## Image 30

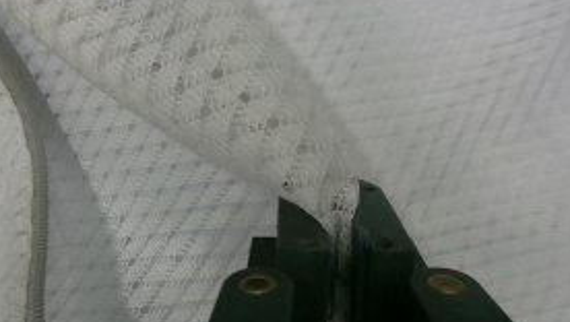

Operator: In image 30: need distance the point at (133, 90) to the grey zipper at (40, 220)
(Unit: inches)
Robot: 1.9
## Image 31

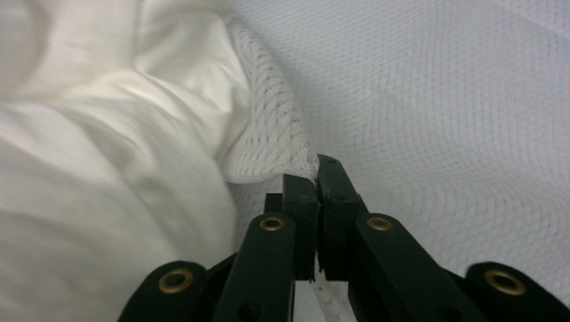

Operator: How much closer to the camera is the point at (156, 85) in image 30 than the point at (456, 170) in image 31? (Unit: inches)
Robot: 3.5
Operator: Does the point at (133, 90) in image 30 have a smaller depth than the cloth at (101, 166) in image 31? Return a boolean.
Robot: True
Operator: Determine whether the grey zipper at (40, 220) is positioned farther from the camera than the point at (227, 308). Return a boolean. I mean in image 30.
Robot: True
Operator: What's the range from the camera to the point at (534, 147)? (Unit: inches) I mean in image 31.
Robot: 8.2
